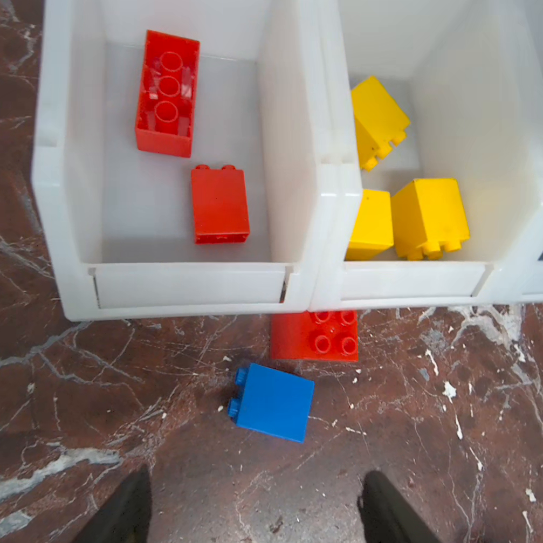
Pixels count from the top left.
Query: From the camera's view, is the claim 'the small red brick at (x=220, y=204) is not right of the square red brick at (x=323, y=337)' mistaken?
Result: no
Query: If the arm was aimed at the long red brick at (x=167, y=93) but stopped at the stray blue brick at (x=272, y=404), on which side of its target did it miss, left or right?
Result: right
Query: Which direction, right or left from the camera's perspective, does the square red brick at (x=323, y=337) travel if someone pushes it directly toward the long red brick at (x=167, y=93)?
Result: left
